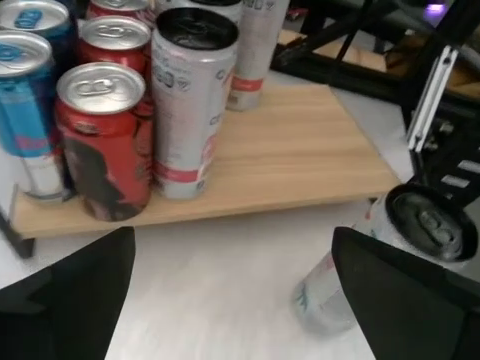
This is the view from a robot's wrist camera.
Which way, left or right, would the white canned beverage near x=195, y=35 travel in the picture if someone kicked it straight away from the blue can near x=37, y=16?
Right.

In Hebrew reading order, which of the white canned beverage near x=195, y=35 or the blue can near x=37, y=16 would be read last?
The blue can.

